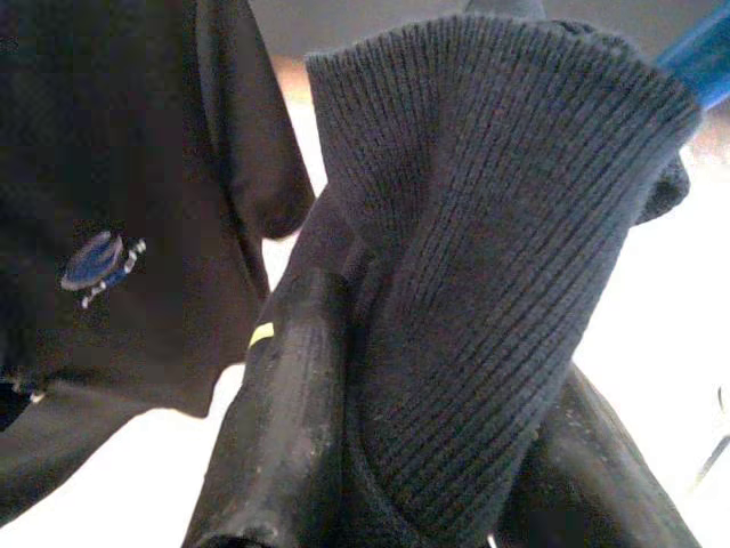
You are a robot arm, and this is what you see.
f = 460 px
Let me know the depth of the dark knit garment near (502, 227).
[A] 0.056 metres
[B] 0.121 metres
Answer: A
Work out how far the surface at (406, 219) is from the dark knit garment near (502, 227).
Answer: 0.018 metres
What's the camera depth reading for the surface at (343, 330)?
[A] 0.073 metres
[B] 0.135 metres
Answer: A
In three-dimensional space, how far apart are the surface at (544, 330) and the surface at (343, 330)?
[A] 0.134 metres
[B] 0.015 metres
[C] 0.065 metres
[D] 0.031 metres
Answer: D
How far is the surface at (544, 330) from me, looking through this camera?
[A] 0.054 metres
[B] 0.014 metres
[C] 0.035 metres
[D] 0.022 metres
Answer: A
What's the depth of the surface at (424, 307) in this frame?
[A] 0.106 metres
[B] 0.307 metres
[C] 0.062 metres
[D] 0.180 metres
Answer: C
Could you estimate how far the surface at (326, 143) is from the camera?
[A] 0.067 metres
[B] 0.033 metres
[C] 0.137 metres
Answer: A
